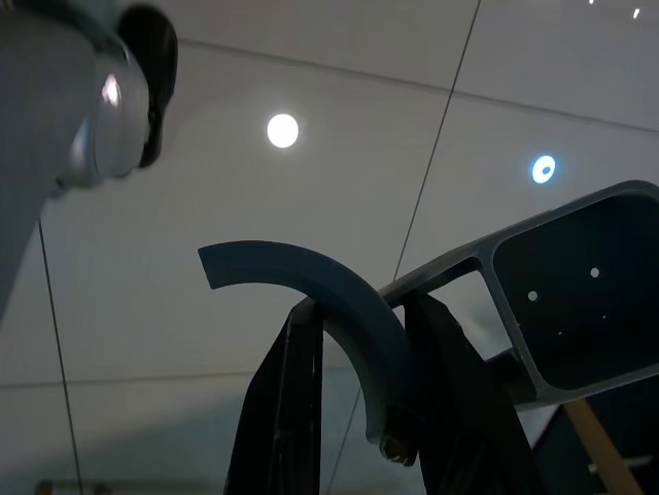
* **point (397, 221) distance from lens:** 741 mm
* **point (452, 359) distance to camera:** 77 mm
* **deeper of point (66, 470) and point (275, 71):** Point (66, 470)
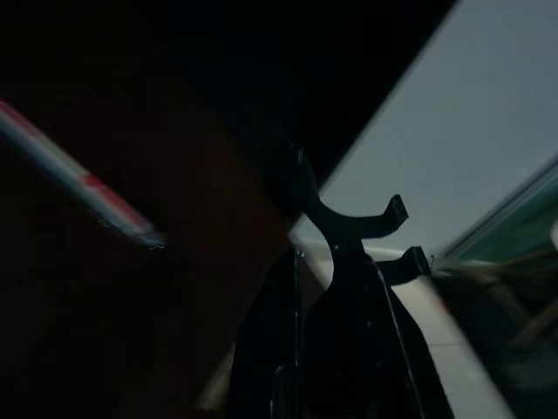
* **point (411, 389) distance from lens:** 67 mm
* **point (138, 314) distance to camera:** 145 mm
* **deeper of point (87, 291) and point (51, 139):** Point (51, 139)
